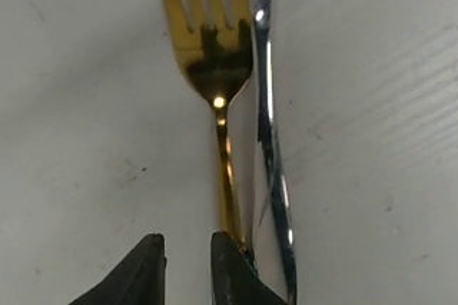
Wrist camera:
moving the gripper 10 cm forward: do the fingertips end up short of the gold fork at [212, 45]? Reply YES or NO.
Answer: NO.
Would the gripper miss the gold fork at [212, 45] by more than 1.1 cm if it went straight ahead? Reply YES or NO.
Answer: YES.
